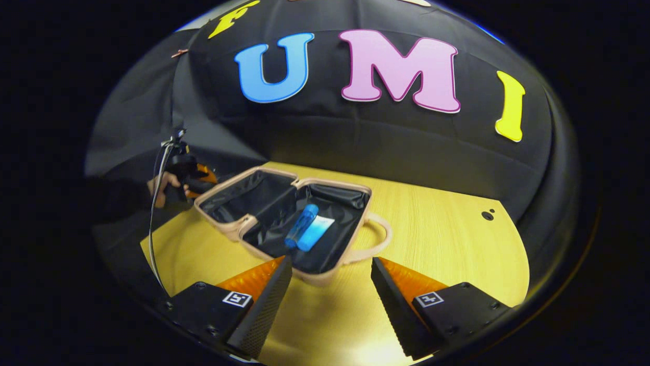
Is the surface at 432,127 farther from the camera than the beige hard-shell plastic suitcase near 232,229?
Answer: Yes
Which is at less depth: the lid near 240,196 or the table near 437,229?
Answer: The table is nearer.
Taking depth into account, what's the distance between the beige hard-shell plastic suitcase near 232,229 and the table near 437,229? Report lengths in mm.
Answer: Somewhere around 533 mm.
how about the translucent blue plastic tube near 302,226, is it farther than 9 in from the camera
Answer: Yes
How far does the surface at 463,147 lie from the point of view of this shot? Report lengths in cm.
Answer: Its depth is about 39.8 cm.
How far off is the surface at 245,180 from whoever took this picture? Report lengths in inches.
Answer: I'd say 21.2 in.
